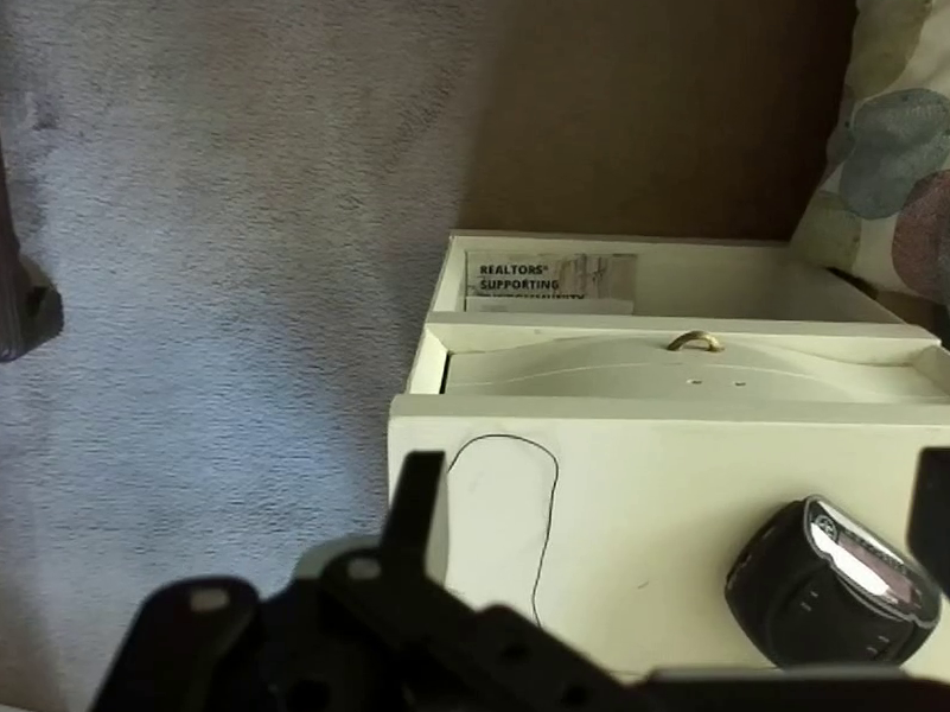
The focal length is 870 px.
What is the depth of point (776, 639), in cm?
56.7
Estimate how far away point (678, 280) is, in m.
1.140
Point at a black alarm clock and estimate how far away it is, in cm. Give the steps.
Pixel: (833, 602)
Edges: (747, 543), (907, 658)
Size in the image = sqrt((907 - 747)^2 + (658 - 543)^2) = 197 px
True size ≈ 12.4 cm
Distance = focal length * true size / size in the image = 870 * 12.4 / 197 = 54.8 cm
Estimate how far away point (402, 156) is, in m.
1.182
